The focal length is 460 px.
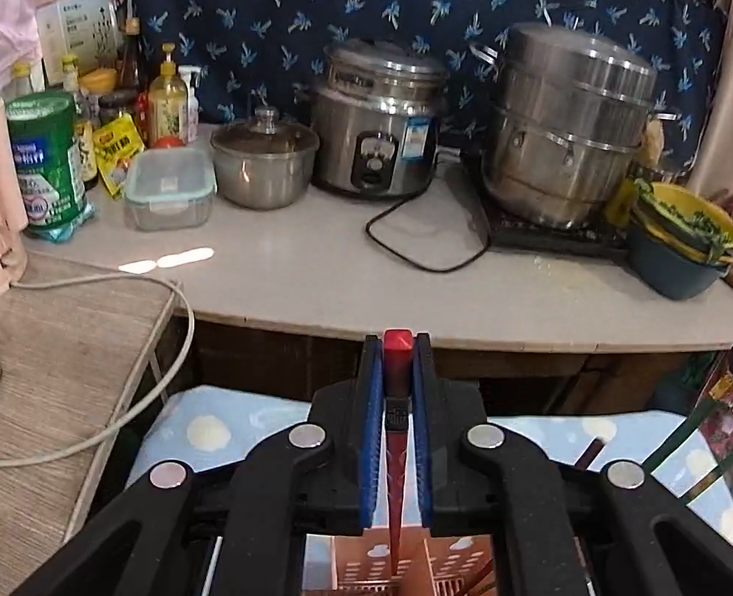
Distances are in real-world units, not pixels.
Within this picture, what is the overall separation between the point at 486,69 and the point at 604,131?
1.324ft

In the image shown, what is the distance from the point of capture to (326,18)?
82.7 cm

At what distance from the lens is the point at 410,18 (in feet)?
2.676

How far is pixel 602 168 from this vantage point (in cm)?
64.2

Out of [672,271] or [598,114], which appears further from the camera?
[672,271]

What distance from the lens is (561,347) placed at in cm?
57.8

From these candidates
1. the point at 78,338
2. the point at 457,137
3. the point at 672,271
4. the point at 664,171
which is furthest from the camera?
the point at 457,137

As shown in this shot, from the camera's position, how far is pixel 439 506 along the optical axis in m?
0.070

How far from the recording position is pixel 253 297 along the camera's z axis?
1.879ft

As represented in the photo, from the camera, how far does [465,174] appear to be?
97.1 centimetres

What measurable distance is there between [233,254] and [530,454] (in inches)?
23.93

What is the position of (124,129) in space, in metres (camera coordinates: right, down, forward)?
(-0.451, -0.289, 0.707)

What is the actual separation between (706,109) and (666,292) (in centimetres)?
53.6

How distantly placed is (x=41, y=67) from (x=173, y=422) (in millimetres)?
727

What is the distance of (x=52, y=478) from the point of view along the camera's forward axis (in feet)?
0.997

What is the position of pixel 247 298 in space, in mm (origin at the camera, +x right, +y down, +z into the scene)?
(-152, 3, 572)

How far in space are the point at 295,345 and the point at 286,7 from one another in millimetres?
695

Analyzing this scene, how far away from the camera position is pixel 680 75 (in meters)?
0.773

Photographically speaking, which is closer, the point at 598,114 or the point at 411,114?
the point at 598,114

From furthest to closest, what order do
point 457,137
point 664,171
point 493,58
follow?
1. point 457,137
2. point 664,171
3. point 493,58

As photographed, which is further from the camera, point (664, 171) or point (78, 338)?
point (664, 171)

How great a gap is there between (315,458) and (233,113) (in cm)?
108.6

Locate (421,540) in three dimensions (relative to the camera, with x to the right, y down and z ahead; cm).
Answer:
(3.4, 16.4, 27.4)
